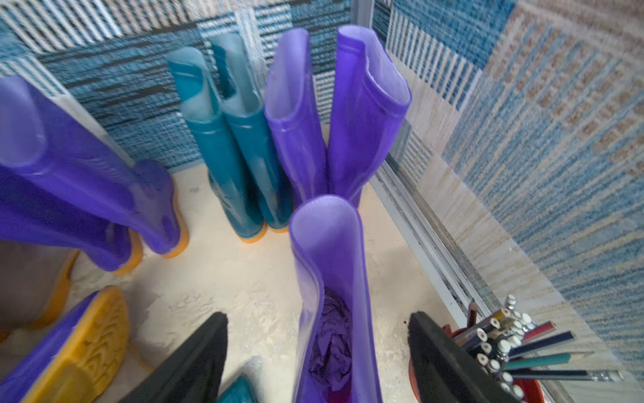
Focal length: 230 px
Operator: Approaching the purple boot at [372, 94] to sweep it apart from the orange-yellow sole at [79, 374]: come at it from the right or left, in camera terms?
Robot: Left
Operator: After spinning the image a half circle, would the orange-yellow sole lie left or right of centre?
Robot: Right
Operator: If the purple boot were moved to the opposite side of the gripper, would it then be to the left of the gripper from the camera's view?
Robot: Yes
